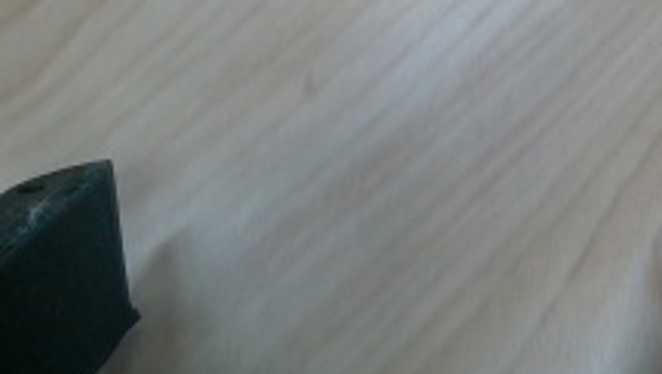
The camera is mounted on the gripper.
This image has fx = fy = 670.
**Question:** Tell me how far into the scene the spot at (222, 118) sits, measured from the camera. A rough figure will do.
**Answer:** 0.11 metres.

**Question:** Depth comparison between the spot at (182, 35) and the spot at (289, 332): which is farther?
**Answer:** The spot at (182, 35).

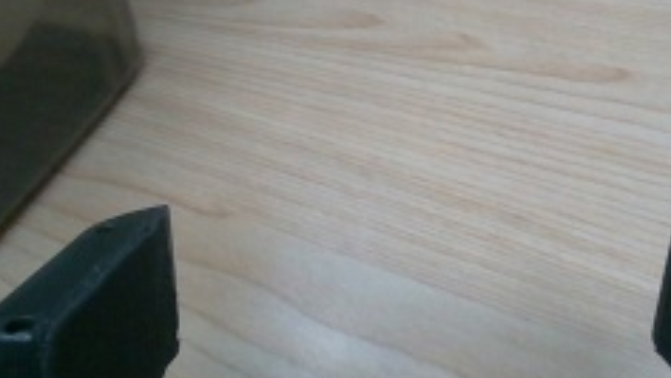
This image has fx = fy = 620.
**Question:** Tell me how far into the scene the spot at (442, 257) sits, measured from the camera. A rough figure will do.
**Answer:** 0.15 metres.

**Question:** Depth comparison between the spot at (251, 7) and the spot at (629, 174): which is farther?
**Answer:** The spot at (251, 7).

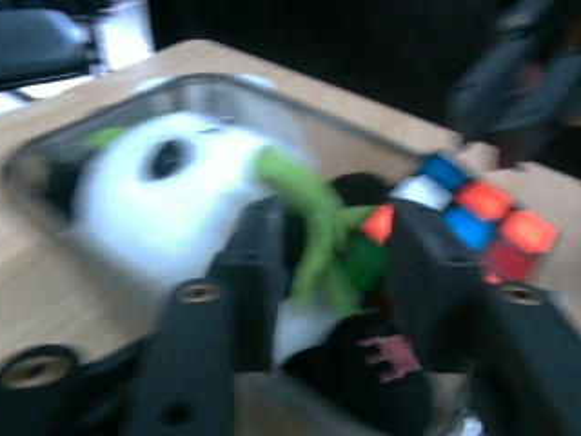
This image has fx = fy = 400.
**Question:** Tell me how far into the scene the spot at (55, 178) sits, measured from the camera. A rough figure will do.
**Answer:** 0.21 metres.

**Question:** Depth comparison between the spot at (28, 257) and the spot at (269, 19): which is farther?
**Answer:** The spot at (269, 19).

